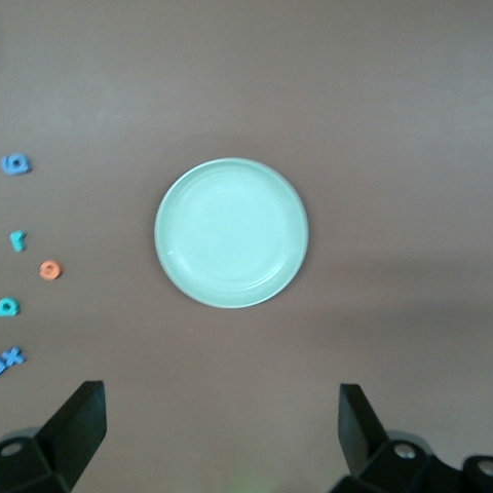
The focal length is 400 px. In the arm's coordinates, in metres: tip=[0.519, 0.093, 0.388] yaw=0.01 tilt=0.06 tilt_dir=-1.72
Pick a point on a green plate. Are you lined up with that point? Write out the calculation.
Green plate: pixel (232, 228)
Where the gripper would land: (244, 243)
Error right in the picture ≈ -0.016 m
Error up in the picture ≈ 0.021 m
Picture right, in the arm's axes = (cos(yaw), sin(yaw)) = (cos(0.01), sin(0.01)) = (1.000, 0.010)
Picture up, in the arm's axes = (-sin(yaw), cos(yaw)) = (-0.010, 1.000)
Move = error right × picture right + error up × picture up = -0.016 × (1.000, 0.010) + 0.021 × (-0.010, 1.000) = (-0.016, 0.021) m
New position = tip + move = (0.519, 0.093) + (-0.016, 0.021) = (0.503, 0.114) m
Distance to move = √((-0.016)² + 0.021²) = 0.026 m
Lined up (within 0.02 m)? 0.026 ≥ 0.02, so no
